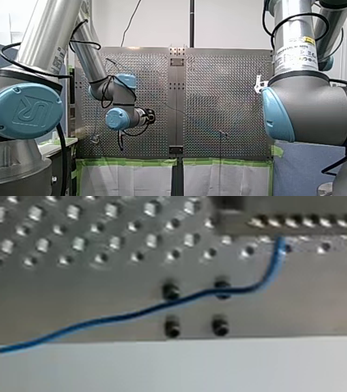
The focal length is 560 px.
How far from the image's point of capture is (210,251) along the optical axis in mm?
313

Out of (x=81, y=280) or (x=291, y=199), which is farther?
(x=81, y=280)

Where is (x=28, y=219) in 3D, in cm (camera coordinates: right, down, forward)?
(-7.6, -3.9, 29.5)

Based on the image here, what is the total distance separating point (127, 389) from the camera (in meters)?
0.851

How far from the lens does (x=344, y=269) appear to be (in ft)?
1.066

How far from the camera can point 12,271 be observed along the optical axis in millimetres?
316

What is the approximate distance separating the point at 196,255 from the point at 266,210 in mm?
154

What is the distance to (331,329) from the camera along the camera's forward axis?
1.164 feet

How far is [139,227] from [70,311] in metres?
0.073

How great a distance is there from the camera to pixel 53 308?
1.104ft

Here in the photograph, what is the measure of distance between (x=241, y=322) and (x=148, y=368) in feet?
1.808

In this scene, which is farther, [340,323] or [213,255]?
[340,323]

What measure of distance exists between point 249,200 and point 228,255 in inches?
6.19

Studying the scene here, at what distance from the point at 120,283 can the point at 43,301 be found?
0.160ft

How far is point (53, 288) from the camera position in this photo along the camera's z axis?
1.068ft

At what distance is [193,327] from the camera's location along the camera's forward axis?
35.0cm

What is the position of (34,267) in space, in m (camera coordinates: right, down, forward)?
(-0.079, -0.015, 0.315)

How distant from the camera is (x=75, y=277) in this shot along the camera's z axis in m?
0.321

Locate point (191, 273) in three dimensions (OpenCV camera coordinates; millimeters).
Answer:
(10, -11, 323)

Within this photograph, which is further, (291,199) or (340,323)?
(340,323)

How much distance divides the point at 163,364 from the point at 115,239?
606 millimetres

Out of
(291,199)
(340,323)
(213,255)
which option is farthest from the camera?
(340,323)

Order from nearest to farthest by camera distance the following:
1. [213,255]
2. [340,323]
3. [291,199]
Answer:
[291,199]
[213,255]
[340,323]
